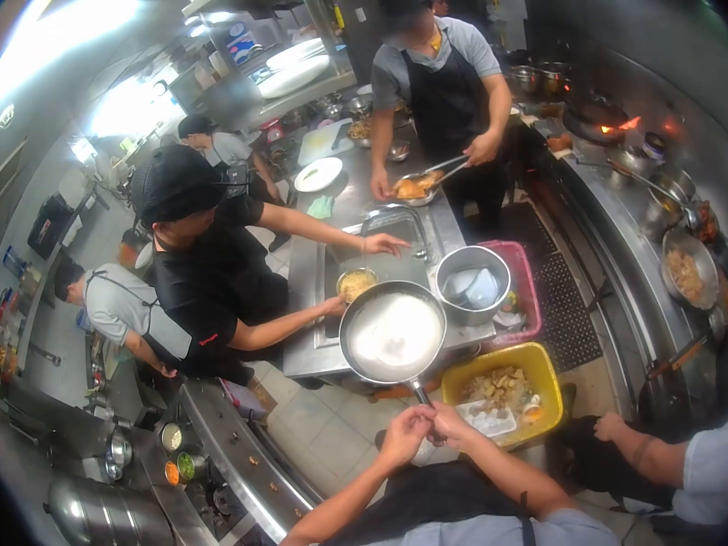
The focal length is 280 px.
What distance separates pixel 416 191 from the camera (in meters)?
0.981

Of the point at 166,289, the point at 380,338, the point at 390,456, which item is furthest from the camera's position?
the point at 380,338

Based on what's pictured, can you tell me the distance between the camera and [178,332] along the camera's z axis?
1192 millimetres

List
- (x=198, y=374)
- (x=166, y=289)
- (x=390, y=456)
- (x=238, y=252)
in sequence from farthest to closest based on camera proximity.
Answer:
1. (x=198, y=374)
2. (x=238, y=252)
3. (x=166, y=289)
4. (x=390, y=456)

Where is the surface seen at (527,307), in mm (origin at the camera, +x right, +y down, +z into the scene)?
(684, 145, 1023)

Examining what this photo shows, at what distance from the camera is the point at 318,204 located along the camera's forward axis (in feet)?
4.052

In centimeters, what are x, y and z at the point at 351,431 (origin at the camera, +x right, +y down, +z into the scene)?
(-7.8, 90.4, 141.6)

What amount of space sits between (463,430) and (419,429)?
0.088 meters

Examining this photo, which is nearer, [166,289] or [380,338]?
[166,289]

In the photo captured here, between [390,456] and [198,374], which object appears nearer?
[390,456]

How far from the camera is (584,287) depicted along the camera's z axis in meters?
1.381

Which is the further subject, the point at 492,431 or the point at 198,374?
the point at 198,374

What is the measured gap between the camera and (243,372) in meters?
1.795

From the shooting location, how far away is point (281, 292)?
92.8 centimetres

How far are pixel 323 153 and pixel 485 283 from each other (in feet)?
3.898

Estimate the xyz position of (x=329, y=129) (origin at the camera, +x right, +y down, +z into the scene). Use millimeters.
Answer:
(-226, -914, 1620)

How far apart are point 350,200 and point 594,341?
159.4cm

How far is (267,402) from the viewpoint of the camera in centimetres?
173.8

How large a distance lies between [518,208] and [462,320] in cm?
158.1

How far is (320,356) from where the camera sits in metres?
0.851

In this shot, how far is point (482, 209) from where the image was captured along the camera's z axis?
1.682m

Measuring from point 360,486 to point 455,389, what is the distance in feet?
2.260

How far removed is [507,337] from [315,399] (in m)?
1.198
